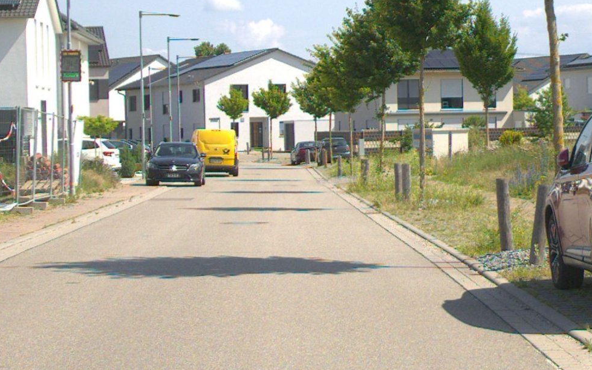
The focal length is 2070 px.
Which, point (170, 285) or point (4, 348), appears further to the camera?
point (170, 285)

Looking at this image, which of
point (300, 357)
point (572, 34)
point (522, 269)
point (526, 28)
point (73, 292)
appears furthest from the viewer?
point (526, 28)

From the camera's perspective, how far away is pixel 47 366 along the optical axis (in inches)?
518

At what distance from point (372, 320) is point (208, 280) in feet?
14.8

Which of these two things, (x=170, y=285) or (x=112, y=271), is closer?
(x=170, y=285)

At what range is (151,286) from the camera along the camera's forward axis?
1947 cm

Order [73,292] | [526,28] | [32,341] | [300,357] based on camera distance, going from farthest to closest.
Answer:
[526,28]
[73,292]
[32,341]
[300,357]

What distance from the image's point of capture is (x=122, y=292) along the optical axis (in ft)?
61.6

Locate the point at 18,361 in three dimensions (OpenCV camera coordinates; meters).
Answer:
(-1.78, 1.13, 13.40)

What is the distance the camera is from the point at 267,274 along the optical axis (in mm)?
21157

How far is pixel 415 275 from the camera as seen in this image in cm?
2084

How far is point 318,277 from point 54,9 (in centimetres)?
5223

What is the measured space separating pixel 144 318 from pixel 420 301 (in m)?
2.74

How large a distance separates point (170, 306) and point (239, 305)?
58cm

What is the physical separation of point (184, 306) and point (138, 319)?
125 cm

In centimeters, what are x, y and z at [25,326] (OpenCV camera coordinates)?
(-204, 106, 1576)

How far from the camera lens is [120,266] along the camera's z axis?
870 inches

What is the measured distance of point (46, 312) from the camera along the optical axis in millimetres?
16701

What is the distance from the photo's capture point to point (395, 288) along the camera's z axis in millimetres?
19311

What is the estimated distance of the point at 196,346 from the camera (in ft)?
47.0

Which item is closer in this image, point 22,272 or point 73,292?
point 73,292

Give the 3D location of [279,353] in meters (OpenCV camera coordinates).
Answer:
(-0.11, 1.13, 13.93)

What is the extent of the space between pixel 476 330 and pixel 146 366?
315 centimetres
